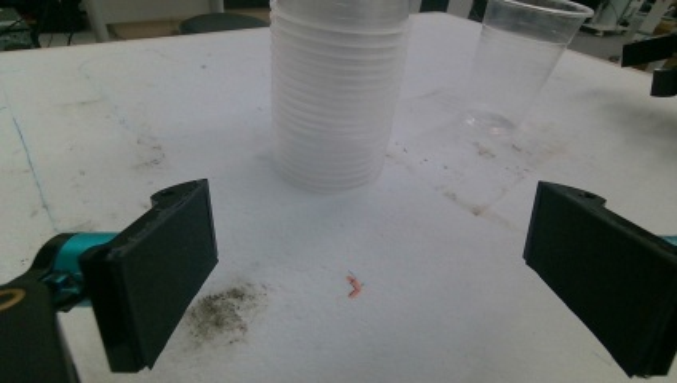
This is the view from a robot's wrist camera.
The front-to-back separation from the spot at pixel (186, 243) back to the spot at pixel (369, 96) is 3 inches.
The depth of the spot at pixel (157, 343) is 3 inches.
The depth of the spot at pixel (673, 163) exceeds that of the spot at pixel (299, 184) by 3 inches.
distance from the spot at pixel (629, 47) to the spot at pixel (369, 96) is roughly 14 inches
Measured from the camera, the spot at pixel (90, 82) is 11 inches away.
